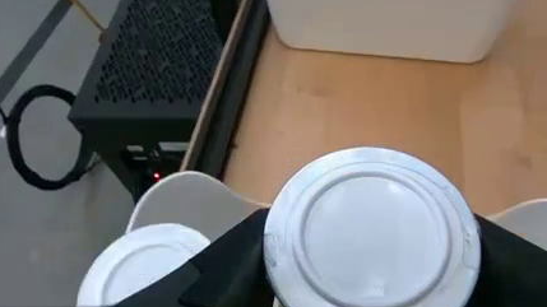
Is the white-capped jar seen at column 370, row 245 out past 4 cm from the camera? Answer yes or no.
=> yes
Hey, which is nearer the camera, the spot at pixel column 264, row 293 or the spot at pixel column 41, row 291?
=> spot at pixel column 264, row 293
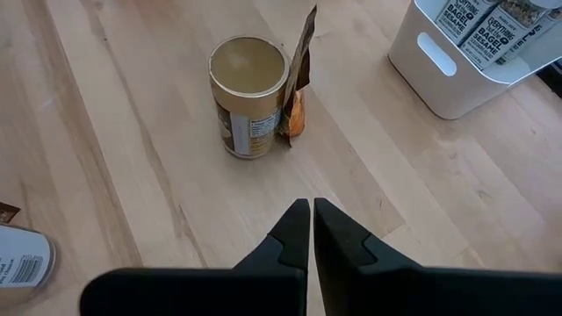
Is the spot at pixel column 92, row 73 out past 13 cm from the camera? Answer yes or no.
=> yes
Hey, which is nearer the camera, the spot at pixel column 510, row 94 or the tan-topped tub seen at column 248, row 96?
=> tan-topped tub seen at column 248, row 96
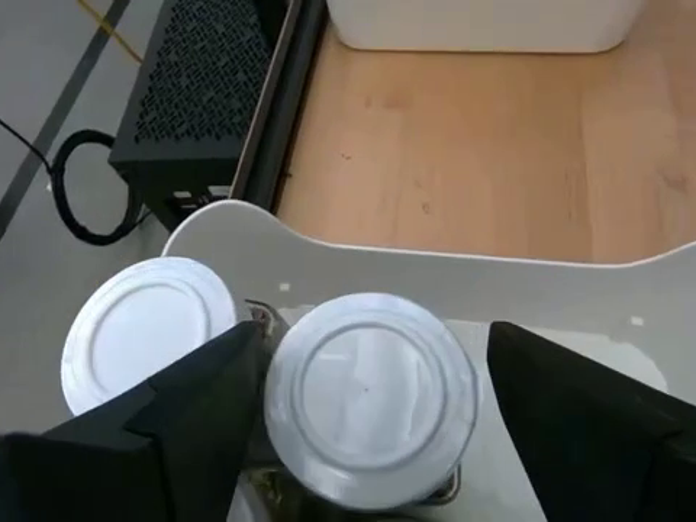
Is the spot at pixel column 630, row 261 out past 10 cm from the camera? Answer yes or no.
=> yes
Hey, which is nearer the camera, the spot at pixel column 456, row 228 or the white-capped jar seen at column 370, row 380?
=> white-capped jar seen at column 370, row 380
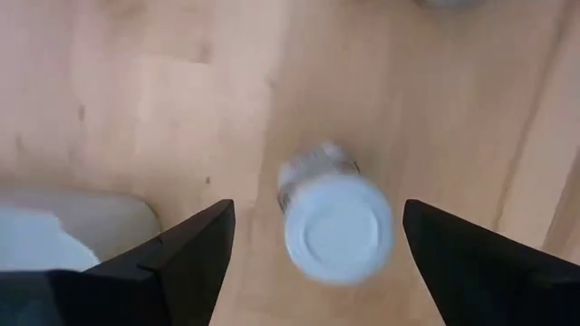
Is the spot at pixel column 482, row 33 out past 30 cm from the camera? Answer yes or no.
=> no
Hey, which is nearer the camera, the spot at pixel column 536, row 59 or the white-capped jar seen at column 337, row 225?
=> white-capped jar seen at column 337, row 225
